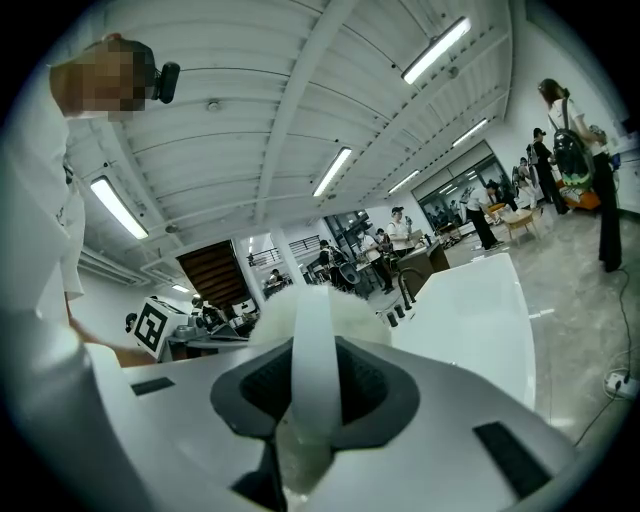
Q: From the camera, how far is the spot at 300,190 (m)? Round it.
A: Approximately 3.1 m
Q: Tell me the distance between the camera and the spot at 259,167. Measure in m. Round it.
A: Approximately 2.0 m
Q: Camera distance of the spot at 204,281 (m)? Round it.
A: Approximately 3.3 m
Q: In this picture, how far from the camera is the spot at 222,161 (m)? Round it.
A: Approximately 1.5 m
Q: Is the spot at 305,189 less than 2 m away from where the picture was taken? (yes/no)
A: No
